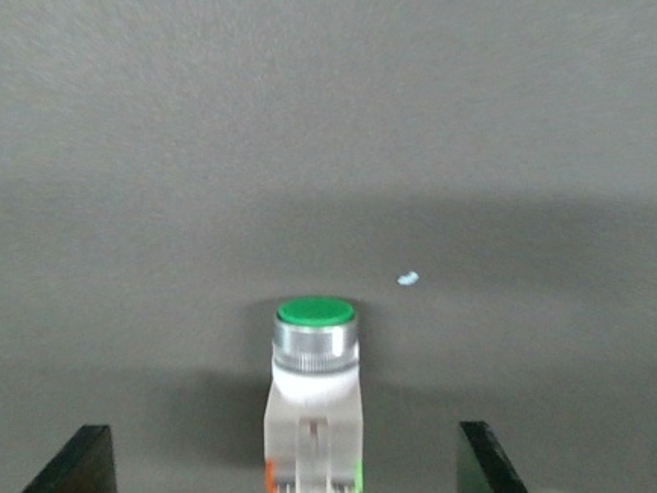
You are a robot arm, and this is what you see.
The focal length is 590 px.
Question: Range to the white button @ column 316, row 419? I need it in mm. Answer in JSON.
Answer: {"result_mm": 182}

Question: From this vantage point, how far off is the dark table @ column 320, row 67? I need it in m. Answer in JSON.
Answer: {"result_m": 0.187}

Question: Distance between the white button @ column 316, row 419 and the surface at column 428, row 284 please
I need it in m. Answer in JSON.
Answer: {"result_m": 0.060}

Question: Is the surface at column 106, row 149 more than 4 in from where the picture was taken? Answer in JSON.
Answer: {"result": true}

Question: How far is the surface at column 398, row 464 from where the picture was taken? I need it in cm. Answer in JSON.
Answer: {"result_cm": 22.0}

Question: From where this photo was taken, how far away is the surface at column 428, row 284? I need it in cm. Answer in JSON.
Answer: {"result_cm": 20.4}

